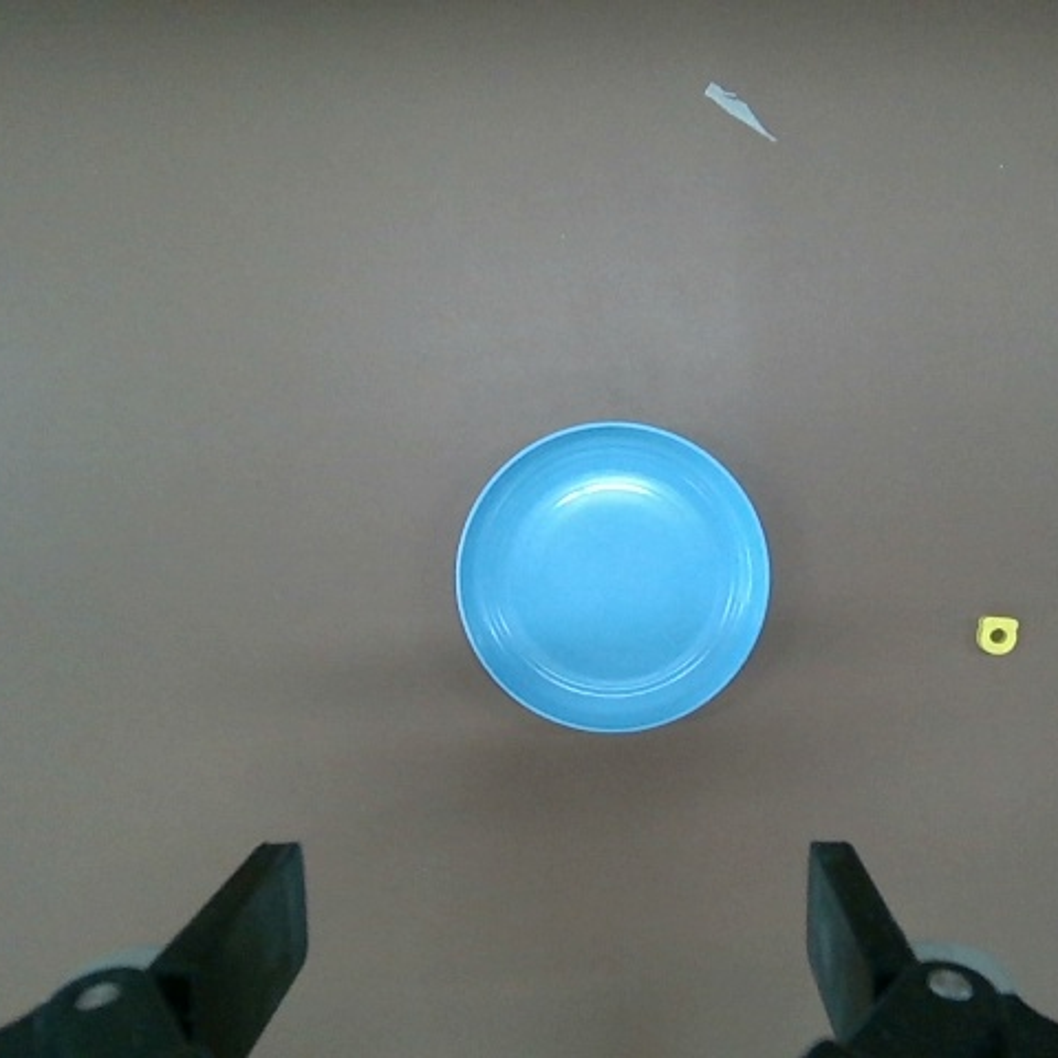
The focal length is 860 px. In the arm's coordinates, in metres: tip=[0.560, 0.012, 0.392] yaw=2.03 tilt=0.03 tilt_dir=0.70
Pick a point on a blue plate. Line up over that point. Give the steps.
Blue plate: pixel (613, 549)
Going straight down, the gripper lands at: (593, 563)
Gap right in the picture ≈ 0.013 m
Gap up in the picture ≈ 0.009 m
Picture right, in the arm's axes = (cos(yaw), sin(yaw)) = (cos(2.03), sin(2.03)) = (-0.443, 0.896)
Picture up, in the arm's axes = (-sin(yaw), cos(yaw)) = (-0.896, -0.443)
Move = gap right * picture right + gap up * picture up = 0.013 * (-0.443, 0.896) + 0.009 * (-0.896, -0.443) = (-0.014, 0.008) m
Goal = tip + move = (0.560, 0.012) + (-0.014, 0.008) = (0.546, 0.020) m
Distance to move = sqrt((-0.014)^2 + 0.008^2) = 0.016 m
Lined up before the move (within 0.02 m)? 0.016 < 0.02, so yes
